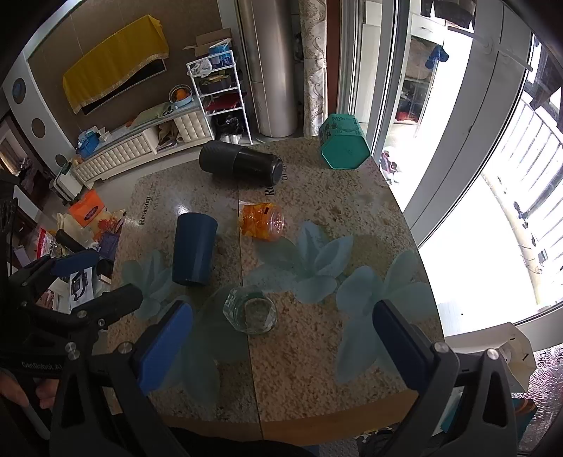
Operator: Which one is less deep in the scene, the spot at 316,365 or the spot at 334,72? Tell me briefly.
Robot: Going with the spot at 316,365.
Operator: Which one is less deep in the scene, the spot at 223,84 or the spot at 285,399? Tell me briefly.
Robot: Going with the spot at 285,399.
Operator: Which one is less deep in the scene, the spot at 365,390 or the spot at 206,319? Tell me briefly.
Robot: Going with the spot at 365,390.
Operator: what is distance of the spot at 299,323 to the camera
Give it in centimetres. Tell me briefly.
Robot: About 31.9 cm.
